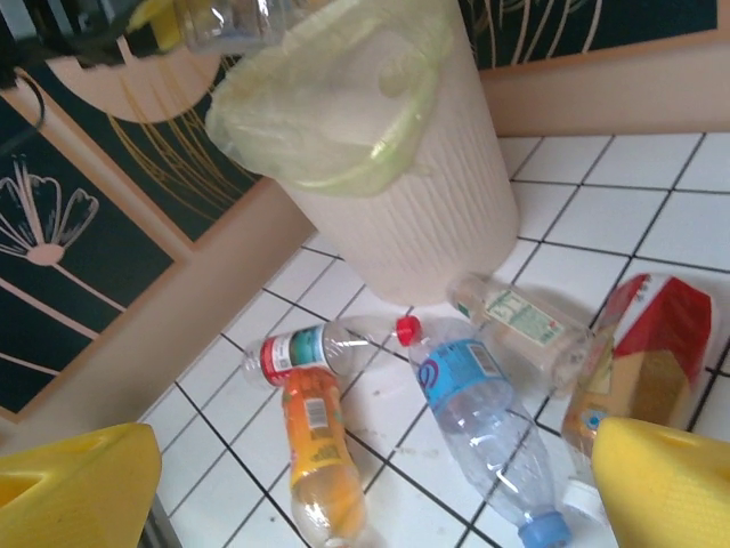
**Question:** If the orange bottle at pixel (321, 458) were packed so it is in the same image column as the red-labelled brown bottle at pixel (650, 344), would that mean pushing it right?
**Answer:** yes

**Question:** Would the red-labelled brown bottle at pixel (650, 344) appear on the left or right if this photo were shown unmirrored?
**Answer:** right

